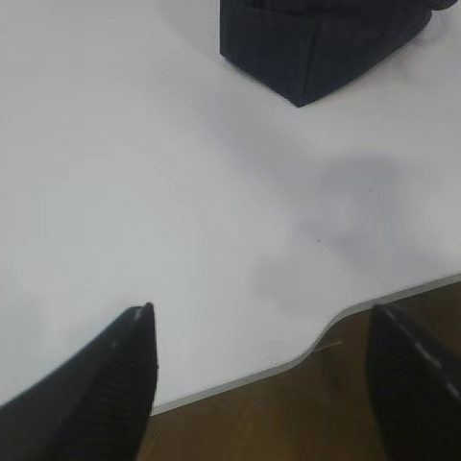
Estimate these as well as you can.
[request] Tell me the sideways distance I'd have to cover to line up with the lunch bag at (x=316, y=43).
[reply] Measured sideways from the fingers, the position of the lunch bag at (x=316, y=43) is 2.1 in to the right.
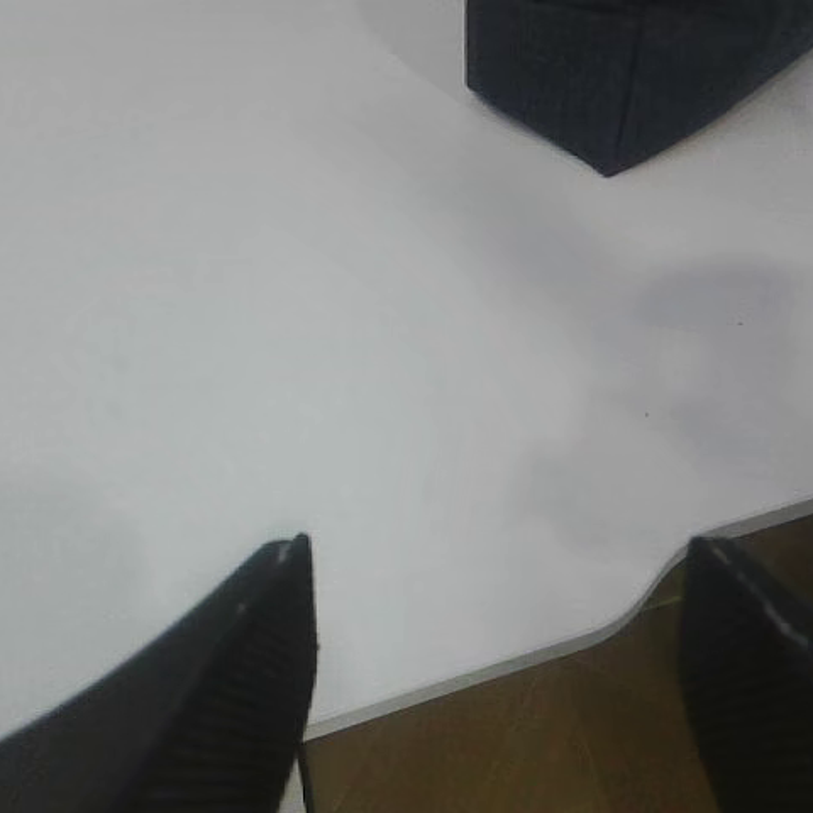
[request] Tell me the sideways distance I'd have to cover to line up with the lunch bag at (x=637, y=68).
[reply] Measured sideways from the fingers, the position of the lunch bag at (x=637, y=68) is 3.0 in to the right.
